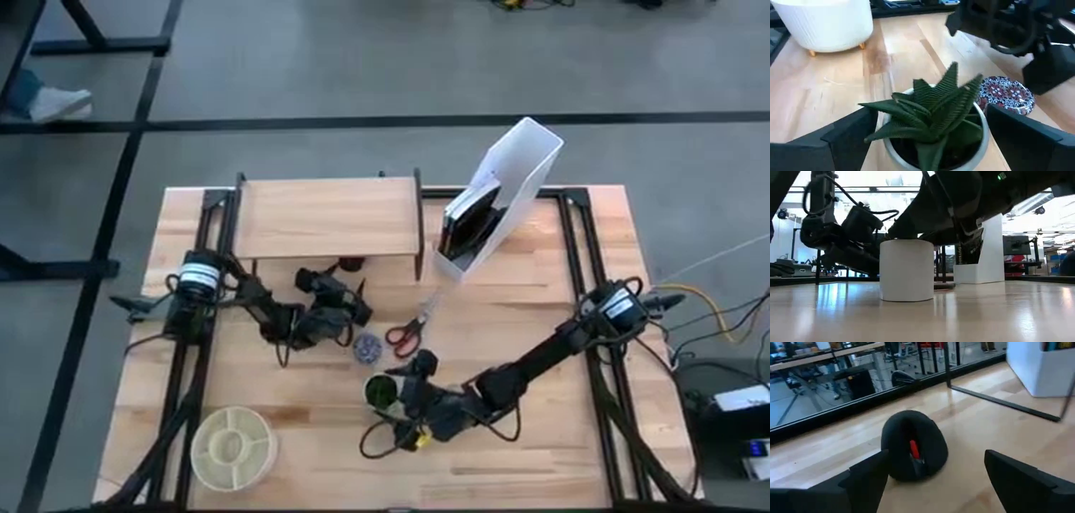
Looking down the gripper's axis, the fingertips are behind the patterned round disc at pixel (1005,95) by 57 mm.
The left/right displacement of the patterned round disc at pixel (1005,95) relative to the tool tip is 81 mm to the right.
